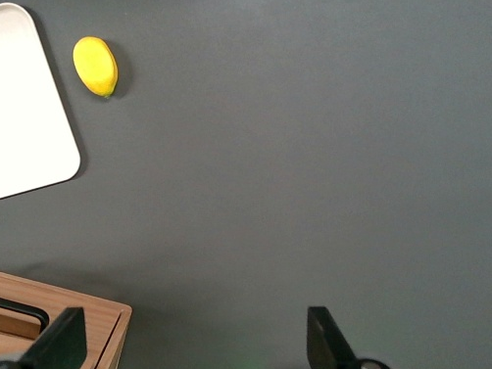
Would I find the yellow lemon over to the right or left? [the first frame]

left

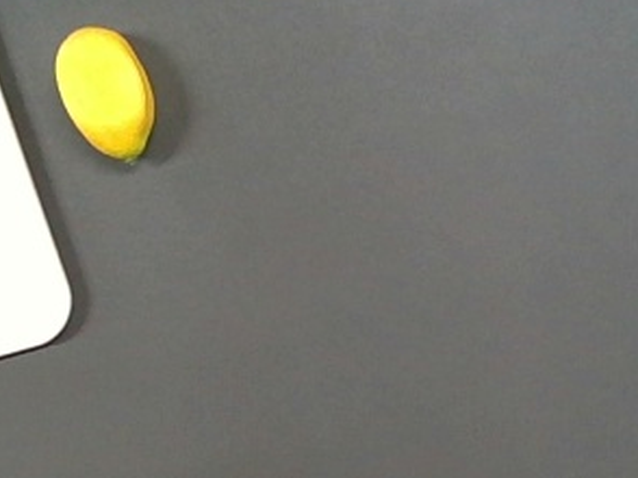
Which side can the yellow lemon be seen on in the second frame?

left

